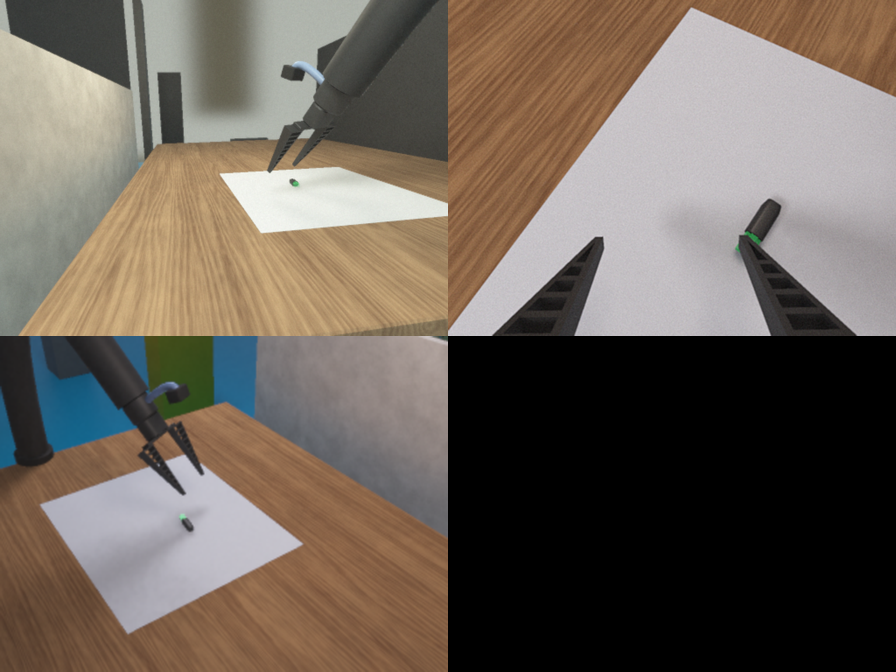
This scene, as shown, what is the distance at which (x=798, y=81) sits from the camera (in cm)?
28.0

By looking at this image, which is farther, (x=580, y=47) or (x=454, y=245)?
(x=580, y=47)

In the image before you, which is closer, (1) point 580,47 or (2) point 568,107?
(2) point 568,107

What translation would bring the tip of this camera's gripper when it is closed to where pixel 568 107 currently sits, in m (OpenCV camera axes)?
(-0.091, -0.095, 0.091)

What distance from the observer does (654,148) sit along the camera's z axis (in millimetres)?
251

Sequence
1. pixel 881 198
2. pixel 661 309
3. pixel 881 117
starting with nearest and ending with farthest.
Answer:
pixel 661 309 < pixel 881 198 < pixel 881 117

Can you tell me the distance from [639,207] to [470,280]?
0.127 m

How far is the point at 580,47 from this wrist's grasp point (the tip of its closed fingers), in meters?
0.214

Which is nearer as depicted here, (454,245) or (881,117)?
(454,245)

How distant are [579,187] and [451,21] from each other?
0.723 ft

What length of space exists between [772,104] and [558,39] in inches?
8.32

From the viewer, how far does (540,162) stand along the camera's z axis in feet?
0.800

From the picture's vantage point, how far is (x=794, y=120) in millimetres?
264

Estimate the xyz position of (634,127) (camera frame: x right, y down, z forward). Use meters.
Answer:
(-0.032, -0.035, 0.258)

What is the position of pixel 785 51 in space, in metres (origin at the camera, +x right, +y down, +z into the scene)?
(0.110, -0.112, 0.292)

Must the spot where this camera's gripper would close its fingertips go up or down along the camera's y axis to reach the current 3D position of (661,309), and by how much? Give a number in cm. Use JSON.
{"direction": "down", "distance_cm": 5.5}

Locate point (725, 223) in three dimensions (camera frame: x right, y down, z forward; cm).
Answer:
(4.1, 4.2, 23.0)

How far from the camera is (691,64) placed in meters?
0.284

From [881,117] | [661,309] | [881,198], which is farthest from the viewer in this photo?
[881,117]

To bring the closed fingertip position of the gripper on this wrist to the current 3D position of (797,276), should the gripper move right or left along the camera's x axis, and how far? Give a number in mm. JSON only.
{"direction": "right", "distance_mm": 91}

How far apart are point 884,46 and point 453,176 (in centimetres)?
40.9

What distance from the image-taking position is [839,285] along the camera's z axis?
0.216 metres

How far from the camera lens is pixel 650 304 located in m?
0.208

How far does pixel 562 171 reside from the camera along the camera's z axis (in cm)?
24.2

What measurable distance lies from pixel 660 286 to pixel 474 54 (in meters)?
0.268

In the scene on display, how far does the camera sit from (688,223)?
0.229 m

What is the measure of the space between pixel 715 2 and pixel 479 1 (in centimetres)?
24.1
